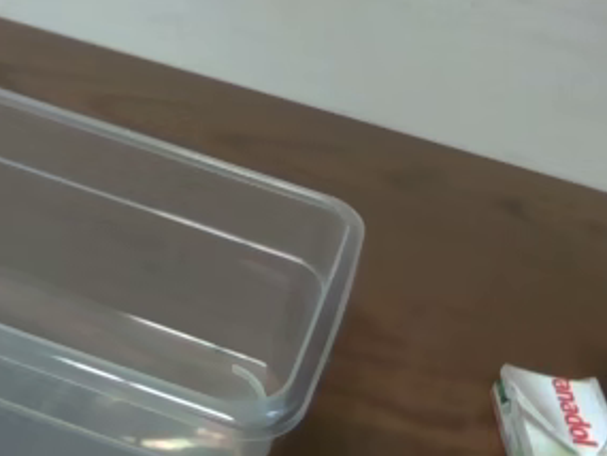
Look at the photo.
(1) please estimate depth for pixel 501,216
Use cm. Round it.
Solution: 52 centimetres
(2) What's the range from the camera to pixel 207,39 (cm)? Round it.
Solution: 60 centimetres
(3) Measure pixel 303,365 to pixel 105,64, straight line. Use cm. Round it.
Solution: 43 centimetres
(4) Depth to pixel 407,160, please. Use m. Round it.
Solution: 0.56 metres
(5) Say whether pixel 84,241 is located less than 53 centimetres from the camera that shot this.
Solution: yes
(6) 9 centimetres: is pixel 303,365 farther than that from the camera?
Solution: yes
